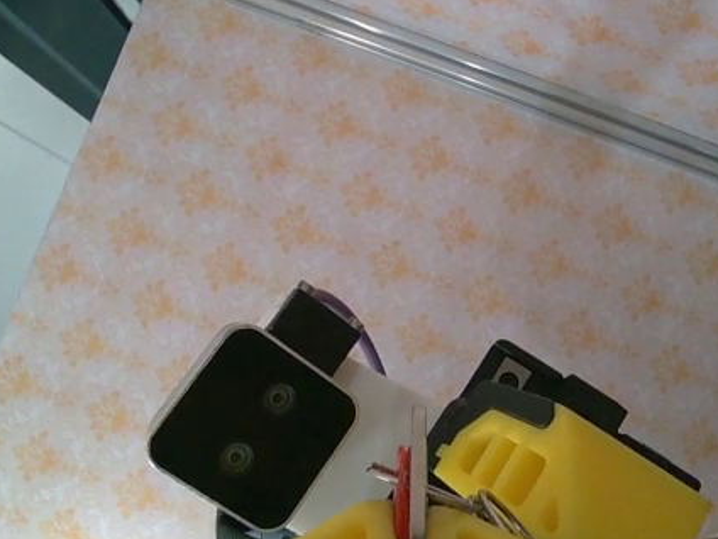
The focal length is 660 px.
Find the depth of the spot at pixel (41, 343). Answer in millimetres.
I'd say 816 millimetres.

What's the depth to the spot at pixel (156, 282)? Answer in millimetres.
Maybe 817 millimetres.

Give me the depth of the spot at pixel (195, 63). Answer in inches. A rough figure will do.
It's 33 inches away.

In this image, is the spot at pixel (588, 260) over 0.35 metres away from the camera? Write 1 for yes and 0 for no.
1

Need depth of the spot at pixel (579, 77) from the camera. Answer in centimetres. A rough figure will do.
Depth: 75 centimetres.

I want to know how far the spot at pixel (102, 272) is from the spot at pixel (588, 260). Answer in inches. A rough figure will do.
approx 23 inches

